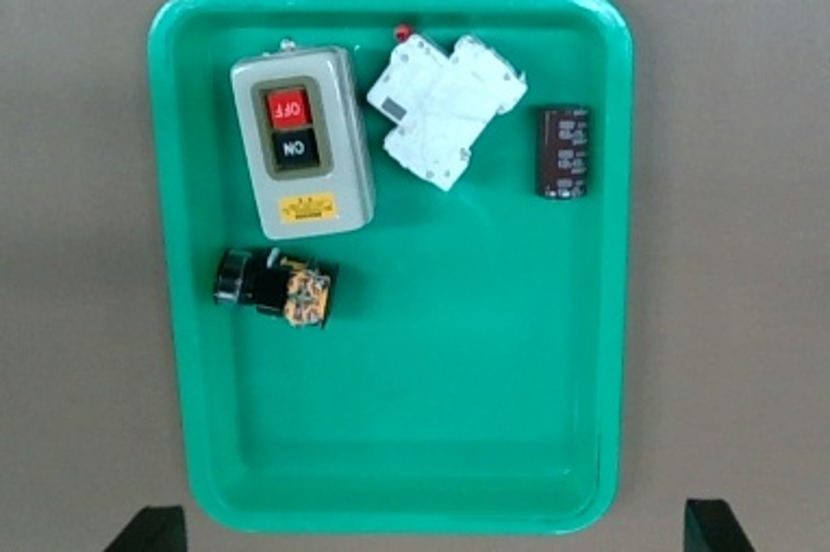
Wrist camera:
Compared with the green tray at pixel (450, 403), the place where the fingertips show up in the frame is lower.
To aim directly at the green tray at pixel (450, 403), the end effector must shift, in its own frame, down.
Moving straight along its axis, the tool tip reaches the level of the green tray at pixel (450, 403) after 14.2 inches.
